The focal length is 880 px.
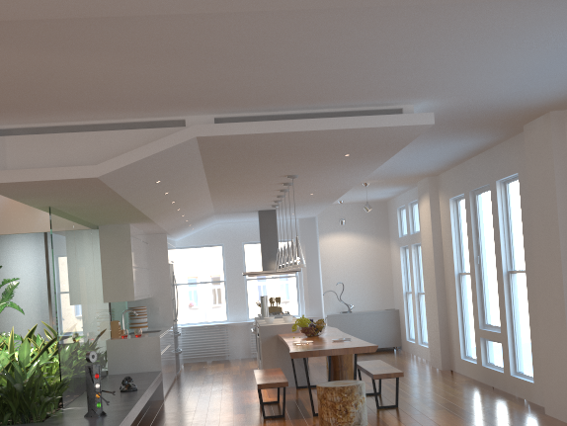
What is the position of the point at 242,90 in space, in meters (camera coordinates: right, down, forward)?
(-0.27, -0.81, 5.91)

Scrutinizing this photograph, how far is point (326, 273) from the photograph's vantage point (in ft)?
52.3

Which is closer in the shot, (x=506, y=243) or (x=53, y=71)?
(x=53, y=71)

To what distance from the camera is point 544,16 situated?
4582mm

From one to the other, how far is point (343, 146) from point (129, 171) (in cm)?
186

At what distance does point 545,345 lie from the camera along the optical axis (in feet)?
25.9

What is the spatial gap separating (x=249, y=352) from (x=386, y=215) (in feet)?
11.8

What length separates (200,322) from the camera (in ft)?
53.6

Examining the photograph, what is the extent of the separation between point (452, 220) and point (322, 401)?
4266 millimetres

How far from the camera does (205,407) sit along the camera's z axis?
10133 millimetres

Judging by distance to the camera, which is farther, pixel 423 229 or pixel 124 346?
pixel 423 229

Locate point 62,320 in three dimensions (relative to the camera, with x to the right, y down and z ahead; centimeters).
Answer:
(-212, 104, 850)

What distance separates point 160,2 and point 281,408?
662 cm

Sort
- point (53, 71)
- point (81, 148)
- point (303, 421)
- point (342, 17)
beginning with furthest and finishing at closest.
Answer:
point (303, 421) → point (81, 148) → point (53, 71) → point (342, 17)

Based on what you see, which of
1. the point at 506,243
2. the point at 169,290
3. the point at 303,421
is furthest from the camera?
the point at 169,290

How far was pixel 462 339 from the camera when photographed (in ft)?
37.5

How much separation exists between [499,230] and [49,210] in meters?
4.70

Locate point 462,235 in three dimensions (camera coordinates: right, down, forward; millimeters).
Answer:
(2361, 299, 11443)

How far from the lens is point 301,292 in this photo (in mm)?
16429

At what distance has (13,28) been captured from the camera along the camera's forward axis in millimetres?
4252

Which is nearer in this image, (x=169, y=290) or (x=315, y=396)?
(x=315, y=396)

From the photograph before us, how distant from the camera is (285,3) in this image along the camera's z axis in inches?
152

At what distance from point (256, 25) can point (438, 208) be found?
26.6 feet
